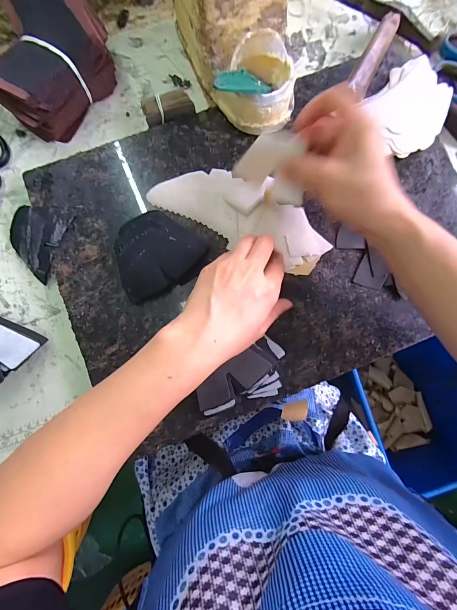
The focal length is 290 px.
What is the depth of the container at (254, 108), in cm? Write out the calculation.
Edges: (257, 29), (257, 135)
Real size ≈ 12.1 cm
Apparent size = 135 - 29 = 106 px
Depth = focal length × real size / apparent size = 290 × 12.1 / 106 = 33.1 cm
